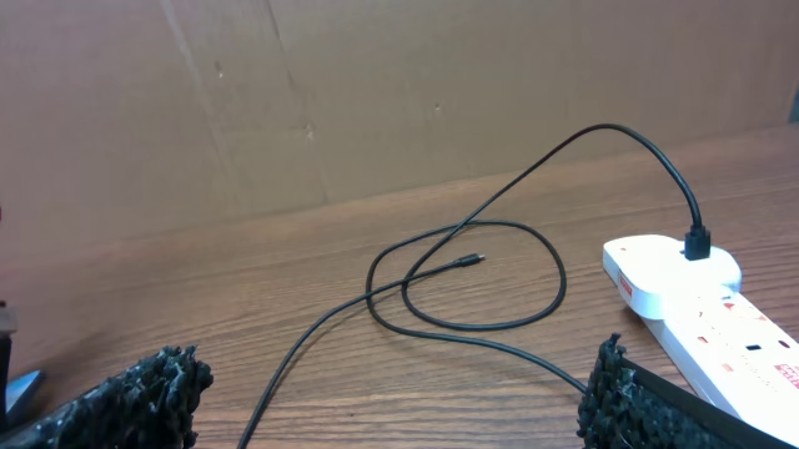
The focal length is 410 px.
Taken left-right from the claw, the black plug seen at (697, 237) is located 20.0 centimetres right.
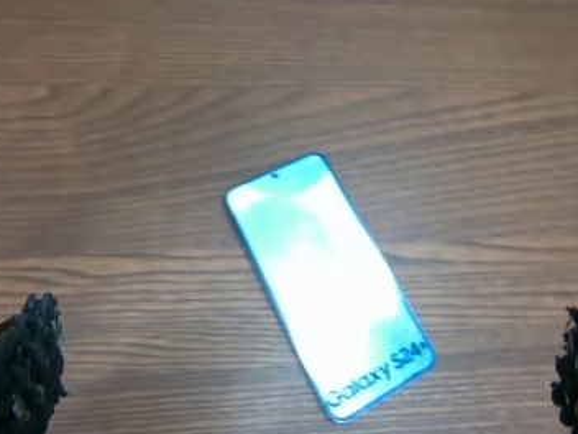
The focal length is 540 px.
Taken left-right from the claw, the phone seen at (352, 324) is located 2.1 centimetres right.
